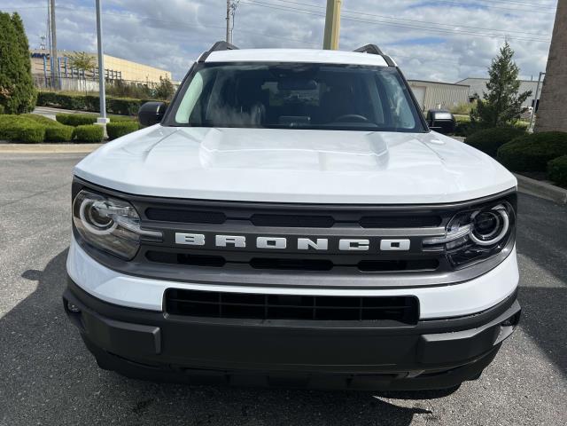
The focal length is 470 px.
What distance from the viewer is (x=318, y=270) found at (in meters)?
1.76

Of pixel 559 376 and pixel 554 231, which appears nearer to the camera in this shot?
pixel 559 376

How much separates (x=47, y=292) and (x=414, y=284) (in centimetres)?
307

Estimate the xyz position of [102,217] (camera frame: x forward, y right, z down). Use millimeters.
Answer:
(1878, -729, 20)

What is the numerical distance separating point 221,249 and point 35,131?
12.6 metres

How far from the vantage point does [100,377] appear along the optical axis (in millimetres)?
2617

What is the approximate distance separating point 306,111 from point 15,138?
466 inches

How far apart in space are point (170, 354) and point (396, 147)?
1.45 m

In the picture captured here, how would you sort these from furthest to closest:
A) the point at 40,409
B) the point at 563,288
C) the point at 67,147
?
the point at 67,147
the point at 563,288
the point at 40,409

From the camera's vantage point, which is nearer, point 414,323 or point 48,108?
point 414,323

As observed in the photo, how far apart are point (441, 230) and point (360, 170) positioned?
392 millimetres

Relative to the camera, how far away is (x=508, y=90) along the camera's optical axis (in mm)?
28031

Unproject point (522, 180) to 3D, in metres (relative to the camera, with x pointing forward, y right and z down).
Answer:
(9.07, 4.64, -0.63)

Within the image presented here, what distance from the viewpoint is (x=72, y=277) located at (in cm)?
190

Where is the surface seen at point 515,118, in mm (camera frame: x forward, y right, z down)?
(28500, 14149, -5763)

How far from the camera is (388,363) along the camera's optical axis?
1.74 meters

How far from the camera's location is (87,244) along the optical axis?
1906 millimetres

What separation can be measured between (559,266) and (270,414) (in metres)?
3.66

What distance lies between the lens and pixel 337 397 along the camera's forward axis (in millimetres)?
2484

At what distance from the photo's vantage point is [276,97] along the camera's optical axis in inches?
131

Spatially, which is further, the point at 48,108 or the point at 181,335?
the point at 48,108

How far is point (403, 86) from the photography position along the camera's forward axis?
3.43m

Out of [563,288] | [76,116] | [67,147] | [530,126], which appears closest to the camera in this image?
[563,288]
